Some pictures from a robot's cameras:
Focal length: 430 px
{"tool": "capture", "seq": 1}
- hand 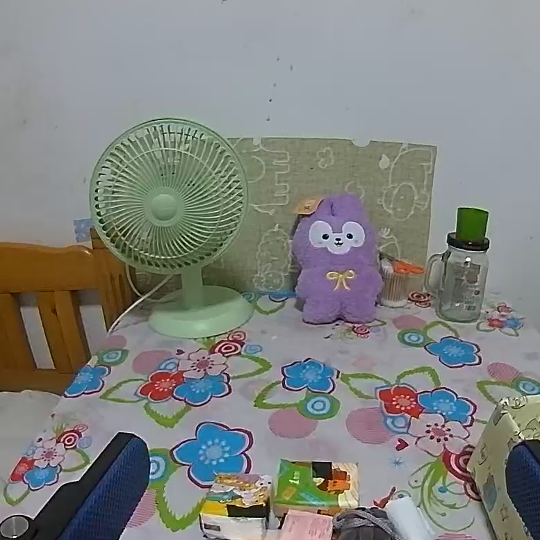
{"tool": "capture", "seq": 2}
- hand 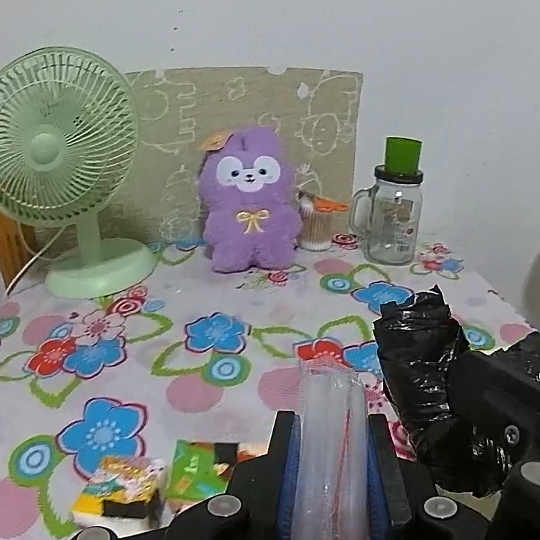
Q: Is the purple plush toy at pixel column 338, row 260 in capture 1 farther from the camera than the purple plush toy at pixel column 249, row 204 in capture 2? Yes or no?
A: yes
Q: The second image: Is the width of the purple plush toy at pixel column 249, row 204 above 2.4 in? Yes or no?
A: yes
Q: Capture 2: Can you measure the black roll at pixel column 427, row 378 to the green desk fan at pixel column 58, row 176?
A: 17.9 in
